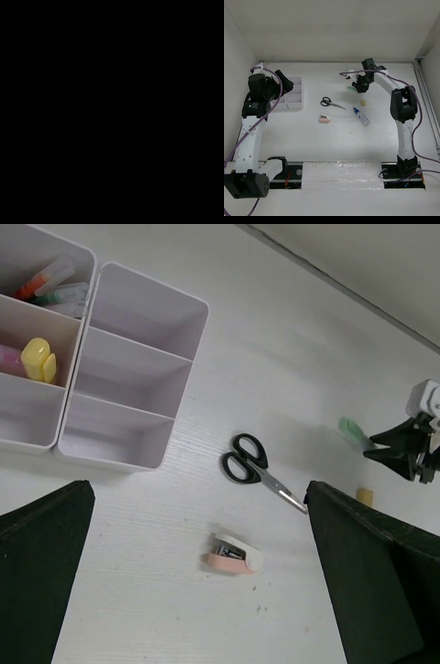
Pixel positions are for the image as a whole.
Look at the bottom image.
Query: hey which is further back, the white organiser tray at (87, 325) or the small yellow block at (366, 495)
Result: The small yellow block.
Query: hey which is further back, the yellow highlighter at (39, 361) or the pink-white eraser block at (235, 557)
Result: The pink-white eraser block.
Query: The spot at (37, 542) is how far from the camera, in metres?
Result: About 0.10 metres.
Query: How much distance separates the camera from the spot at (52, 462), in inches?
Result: About 14 inches.
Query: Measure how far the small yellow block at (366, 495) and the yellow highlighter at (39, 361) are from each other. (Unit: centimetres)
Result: About 50 centimetres.
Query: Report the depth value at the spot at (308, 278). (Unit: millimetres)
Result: About 577 millimetres.
